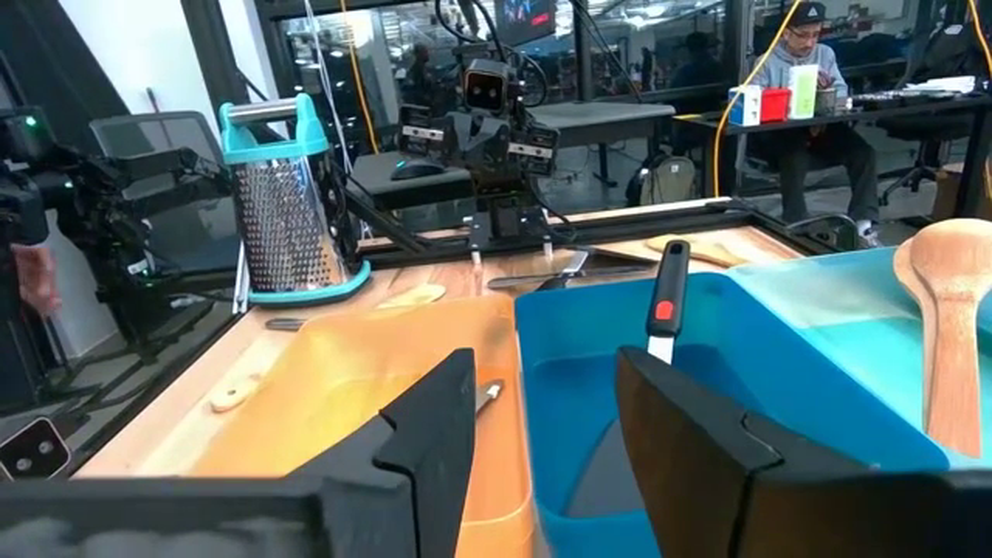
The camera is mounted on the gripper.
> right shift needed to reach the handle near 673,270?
Yes
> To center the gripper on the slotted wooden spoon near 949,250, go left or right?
Right
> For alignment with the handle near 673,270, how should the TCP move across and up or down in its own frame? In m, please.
0.132 m to the right, 0.086 m down
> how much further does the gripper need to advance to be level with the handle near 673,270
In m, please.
Roughly 0.309 m
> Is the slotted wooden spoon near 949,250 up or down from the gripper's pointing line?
Down
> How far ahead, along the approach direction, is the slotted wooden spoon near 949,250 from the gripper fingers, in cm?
Roughly 25.1 cm
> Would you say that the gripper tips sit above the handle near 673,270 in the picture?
No
